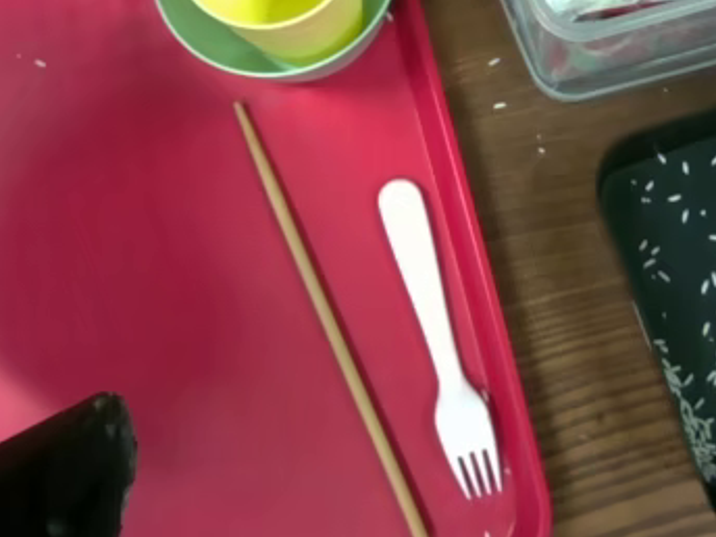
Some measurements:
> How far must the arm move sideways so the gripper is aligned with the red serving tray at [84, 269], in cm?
left 19.3 centimetres
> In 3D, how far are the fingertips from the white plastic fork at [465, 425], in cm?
24.2 centimetres
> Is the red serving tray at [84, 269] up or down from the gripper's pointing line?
down
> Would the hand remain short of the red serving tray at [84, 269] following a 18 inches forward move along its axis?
nope
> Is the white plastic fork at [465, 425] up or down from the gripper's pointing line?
down
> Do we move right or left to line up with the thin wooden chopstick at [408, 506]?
left
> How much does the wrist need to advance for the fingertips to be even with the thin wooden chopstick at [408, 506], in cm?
15.5 centimetres
